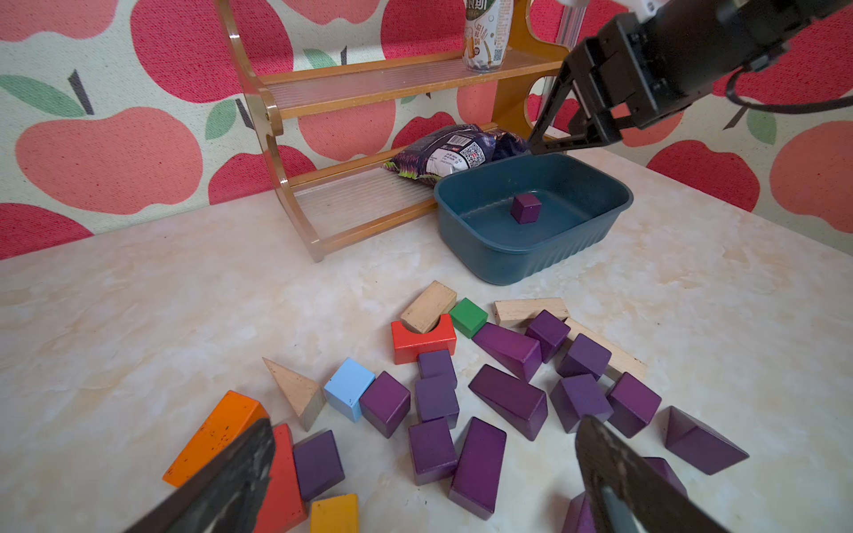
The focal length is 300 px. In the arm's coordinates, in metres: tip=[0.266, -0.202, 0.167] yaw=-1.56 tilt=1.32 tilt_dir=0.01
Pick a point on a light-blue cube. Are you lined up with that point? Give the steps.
Light-blue cube: pixel (353, 378)
Spot straight below the gripper: (416, 530)
Offset right in the picture ≈ -0.051 m
Offset up in the picture ≈ 0.084 m
Picture right, in the arm's axes = (cos(yaw), sin(yaw)) = (cos(-1.56), sin(-1.56)) = (0.011, -1.000)
Picture up, in the arm's axes = (-sin(yaw), cos(yaw)) = (1.000, 0.011)
Move = offset right × picture right + offset up × picture up = -0.051 × (0.011, -1.000) + 0.084 × (1.000, 0.011) = (0.083, 0.052) m
Target = tip + move = (0.266, -0.202) + (0.083, 0.052) = (0.349, -0.150) m
Length of the move = √(0.083² + 0.052²) = 0.098 m
Lined up (within 0.02 m)? 0.098 ≥ 0.02, so no
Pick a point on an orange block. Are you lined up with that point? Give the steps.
Orange block: pixel (238, 409)
Spot straight below the gripper: (416, 530)
Offset right in the picture ≈ -0.133 m
Offset up in the picture ≈ 0.059 m
Picture right, in the arm's axes = (cos(yaw), sin(yaw)) = (cos(-1.56), sin(-1.56)) = (0.011, -1.000)
Picture up, in the arm's axes = (-sin(yaw), cos(yaw)) = (1.000, 0.011)
Move = offset right × picture right + offset up × picture up = -0.133 × (0.011, -1.000) + 0.059 × (1.000, 0.011) = (0.058, 0.134) m
Target = tip + move = (0.266, -0.202) + (0.058, 0.134) = (0.324, -0.068) m
Length of the move = √(0.058² + 0.134²) = 0.146 m
Lined up (within 0.02 m)? 0.146 ≥ 0.02, so no
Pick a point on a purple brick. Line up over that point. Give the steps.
Purple brick: pixel (472, 495)
Spot straight below the gripper: (416, 530)
Offset right in the picture ≈ 0.036 m
Offset up in the picture ≈ 0.013 m
Picture right, in the arm's axes = (cos(yaw), sin(yaw)) = (cos(-1.56), sin(-1.56)) = (0.011, -1.000)
Picture up, in the arm's axes = (-sin(yaw), cos(yaw)) = (1.000, 0.011)
Move = offset right × picture right + offset up × picture up = 0.036 × (0.011, -1.000) + 0.013 × (1.000, 0.011) = (0.013, -0.036) m
Target = tip + move = (0.266, -0.202) + (0.013, -0.036) = (0.279, -0.238) m
Length of the move = √(0.013² + (-0.036)²) = 0.038 m
Lined up to begin with (within 0.02 m)? 0.038 ≥ 0.02, so no
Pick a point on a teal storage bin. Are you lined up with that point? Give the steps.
Teal storage bin: pixel (504, 250)
Spot straight below the gripper: (416, 530)
Offset right in the picture ≈ 0.087 m
Offset up in the picture ≈ 0.194 m
Picture right, in the arm's axes = (cos(yaw), sin(yaw)) = (cos(-1.56), sin(-1.56)) = (0.011, -1.000)
Picture up, in the arm's axes = (-sin(yaw), cos(yaw)) = (1.000, 0.011)
Move = offset right × picture right + offset up × picture up = 0.087 × (0.011, -1.000) + 0.194 × (1.000, 0.011) = (0.195, -0.085) m
Target = tip + move = (0.266, -0.202) + (0.195, -0.085) = (0.461, -0.287) m
Length of the move = √(0.195² + (-0.085)²) = 0.213 m
Lined up (within 0.02 m)? 0.213 ≥ 0.02, so no
